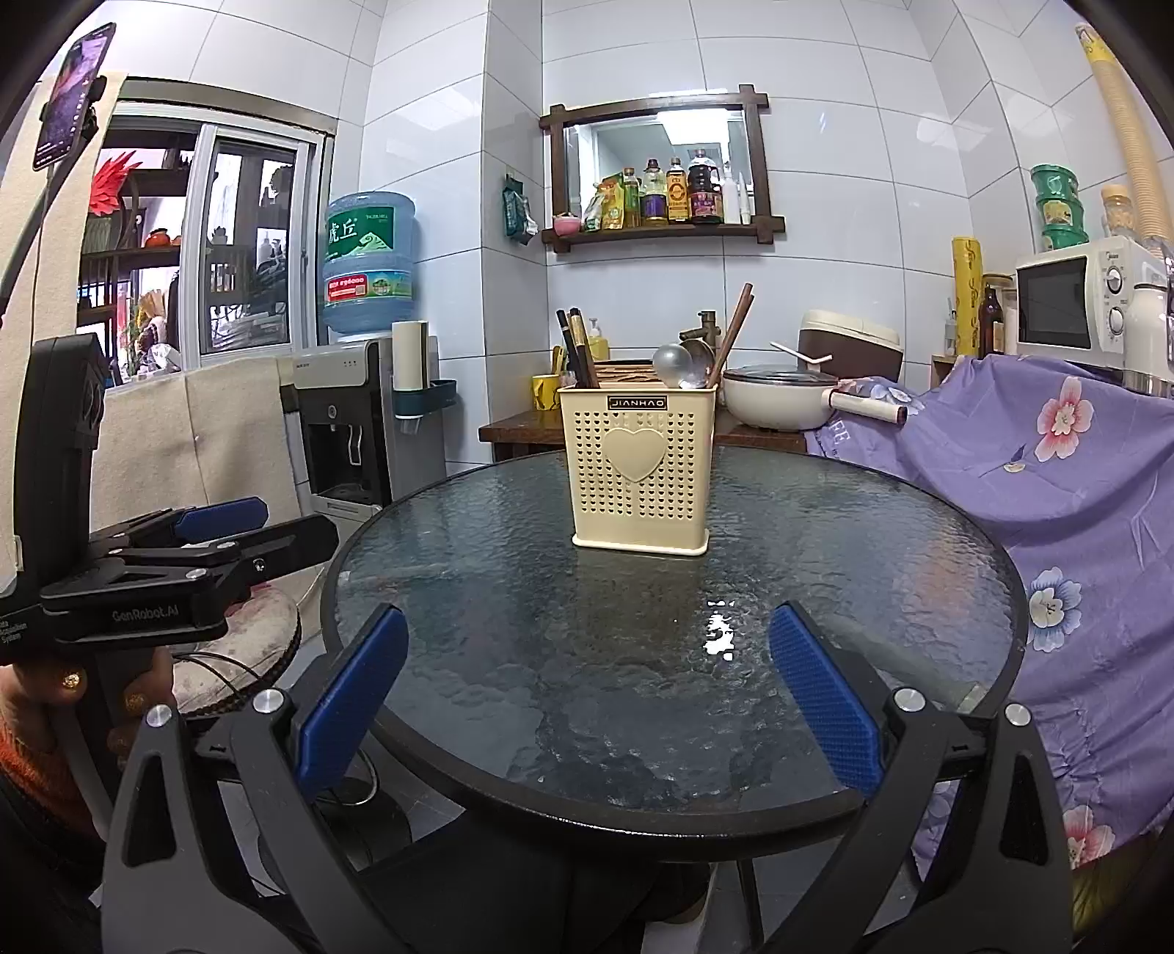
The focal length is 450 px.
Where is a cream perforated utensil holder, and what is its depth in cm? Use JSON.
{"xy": [637, 442], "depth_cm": 40.5}
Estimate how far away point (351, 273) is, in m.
0.962
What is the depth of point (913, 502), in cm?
50.9
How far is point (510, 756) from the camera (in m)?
0.206
